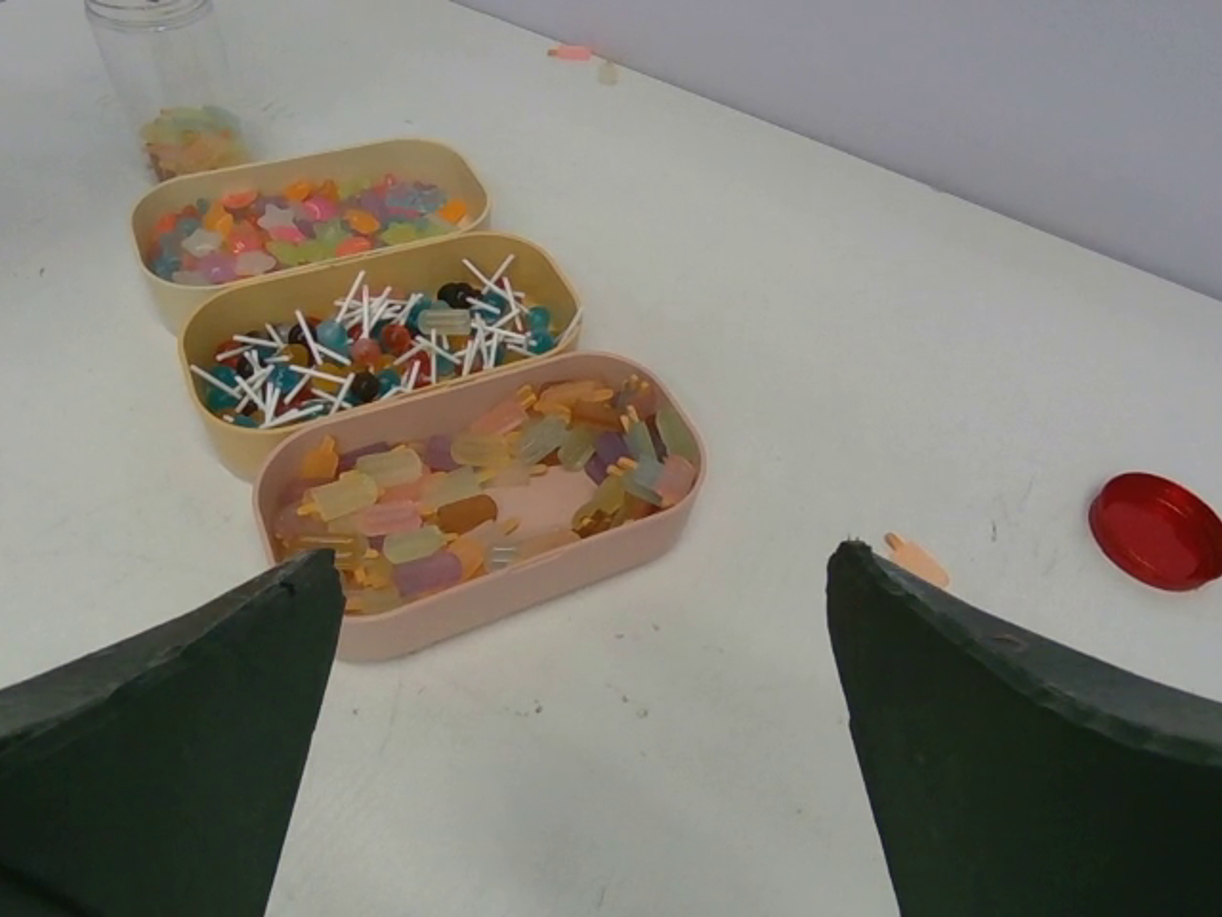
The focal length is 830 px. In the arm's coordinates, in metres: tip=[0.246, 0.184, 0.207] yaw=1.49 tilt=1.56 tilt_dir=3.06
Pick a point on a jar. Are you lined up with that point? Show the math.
Jar: pixel (157, 37)
Spot straight below the gripper: (543, 848)
Offset right in the image ≈ -0.223 m
Offset up in the image ≈ 0.371 m
Image right, in the arm's axes = (cos(yaw), sin(yaw)) = (cos(1.49), sin(1.49)) = (0.081, 0.997)
Image up, in the arm's axes = (-sin(yaw), cos(yaw)) = (-0.997, 0.081)
Move = offset right × image right + offset up × image up = -0.223 × (0.081, 0.997) + 0.371 × (-0.997, 0.081) = (-0.388, -0.192) m
Goal = tip + move = (0.246, 0.184) + (-0.388, -0.192) = (-0.142, -0.008) m
Length of the move = √((-0.388)² + (-0.192)²) = 0.433 m
Lined up (within 0.02 m)? 0.433 ≥ 0.02, so no
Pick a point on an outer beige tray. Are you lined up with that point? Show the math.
Outer beige tray: pixel (422, 161)
Spot straight below the gripper: (543, 848)
Offset right in the image ≈ -0.088 m
Offset up in the image ≈ 0.385 m
Image right, in the arm's axes = (cos(yaw), sin(yaw)) = (cos(1.49), sin(1.49)) = (0.081, 0.997)
Image up, in the arm's axes = (-sin(yaw), cos(yaw)) = (-0.997, 0.081)
Move = offset right × image right + offset up × image up = -0.088 × (0.081, 0.997) + 0.385 × (-0.997, 0.081) = (-0.391, -0.057) m
Goal = tip + move = (0.246, 0.184) + (-0.391, -0.057) = (-0.145, 0.127) m
Length of the move = √((-0.391)² + (-0.057)²) = 0.395 m
Lined up (within 0.02 m)? 0.395 ≥ 0.02, so no
